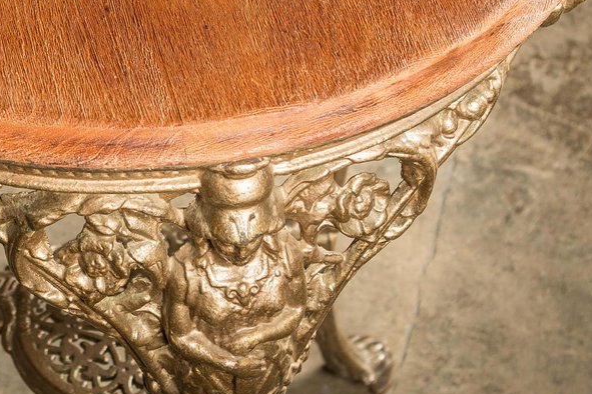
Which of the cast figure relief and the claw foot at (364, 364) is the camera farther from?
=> The claw foot
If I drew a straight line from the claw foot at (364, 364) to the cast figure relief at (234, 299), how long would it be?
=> 1.7 ft
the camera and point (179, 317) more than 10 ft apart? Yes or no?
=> No
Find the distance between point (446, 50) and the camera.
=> 4.2 ft
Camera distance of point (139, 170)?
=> 4.1 ft
